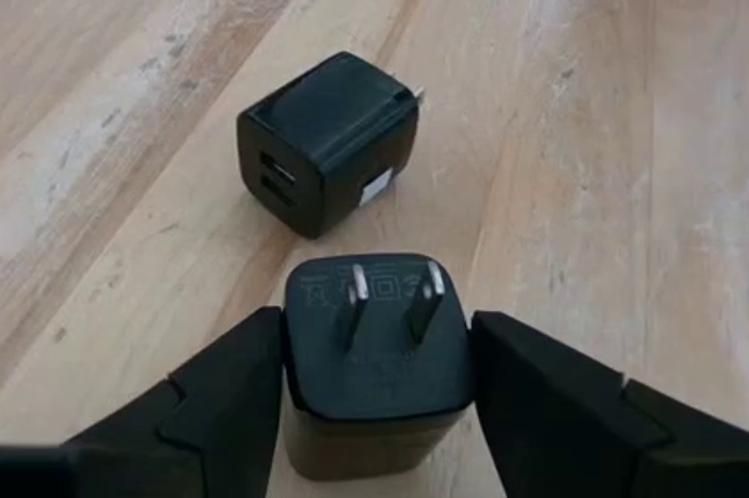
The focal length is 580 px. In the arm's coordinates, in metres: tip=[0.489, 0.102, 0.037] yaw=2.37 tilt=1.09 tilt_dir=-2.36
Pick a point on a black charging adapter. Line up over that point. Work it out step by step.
Black charging adapter: at (378, 354)
Where the gripper would land: (370, 333)
Offset right in the picture ~ -0.001 m
Offset up in the picture ~ -0.011 m
Picture right, in the arm's axes = (cos(yaw), sin(yaw)) = (cos(2.37), sin(2.37)) = (-0.717, 0.697)
Picture up, in the arm's axes = (-sin(yaw), cos(yaw)) = (-0.697, -0.717)
Move = offset right * picture right + offset up * picture up = -0.001 * (-0.717, 0.697) + (-0.011) * (-0.697, -0.717) = (0.008, 0.007) m
Target = tip + move = (0.489, 0.102) + (0.008, 0.007) = (0.497, 0.109) m
Length of the move = sqrt(0.008**2 + 0.007**2) = 0.011 m
Lined up to begin with (within 0.02 m)? 0.011 < 0.02, so yes
